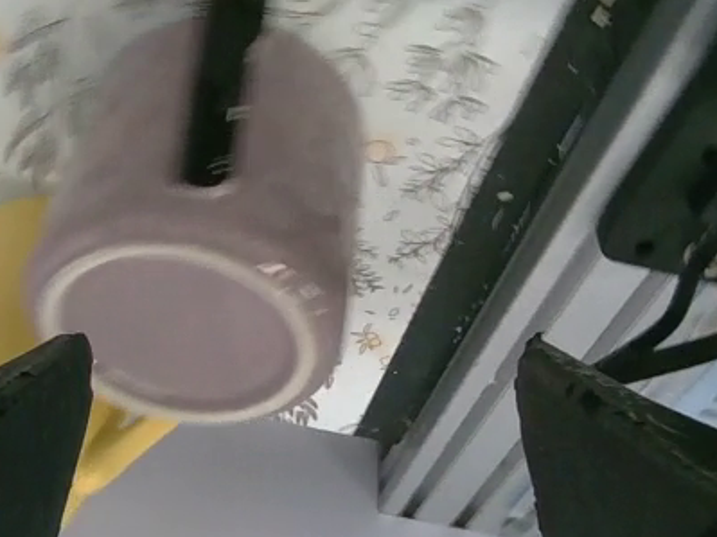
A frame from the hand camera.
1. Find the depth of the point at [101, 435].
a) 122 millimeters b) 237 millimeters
b) 237 millimeters
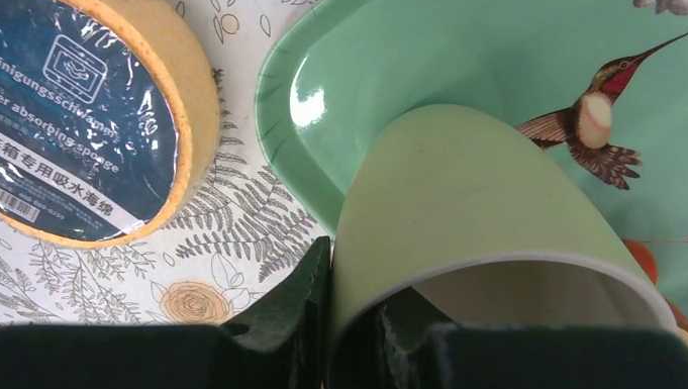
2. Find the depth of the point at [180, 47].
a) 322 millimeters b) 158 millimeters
b) 158 millimeters
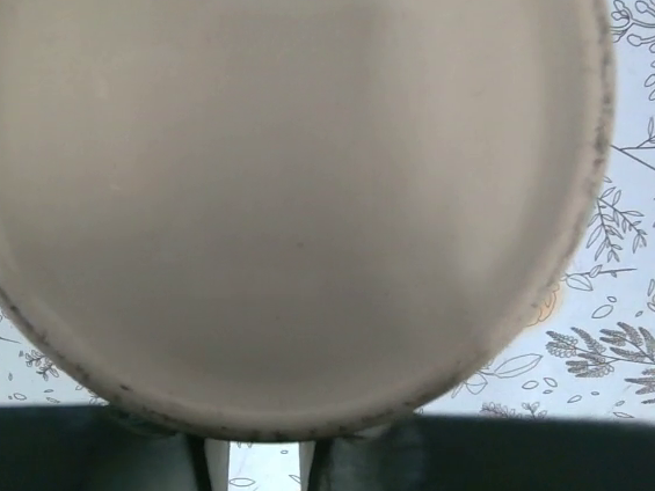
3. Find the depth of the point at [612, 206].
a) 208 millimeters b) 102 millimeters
a) 208 millimeters
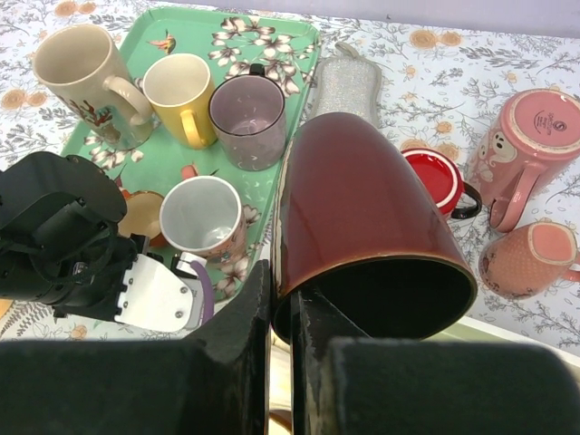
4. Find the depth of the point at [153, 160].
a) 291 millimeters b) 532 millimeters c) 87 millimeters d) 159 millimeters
b) 532 millimeters
